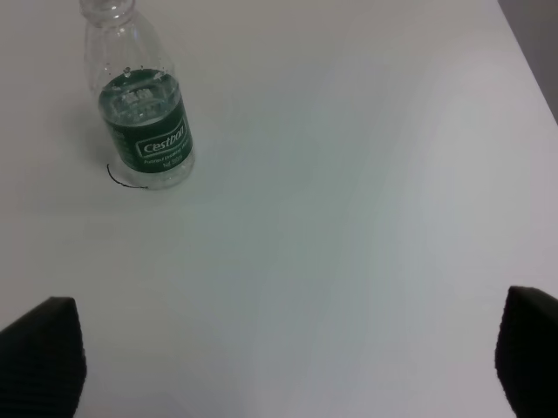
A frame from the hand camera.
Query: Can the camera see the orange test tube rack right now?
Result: No.
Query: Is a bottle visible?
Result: Yes.
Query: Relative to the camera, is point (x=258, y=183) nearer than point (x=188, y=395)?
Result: No.
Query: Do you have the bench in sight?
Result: Yes.
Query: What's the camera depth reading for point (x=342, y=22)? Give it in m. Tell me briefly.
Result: Roughly 0.581 meters from the viewpoint.
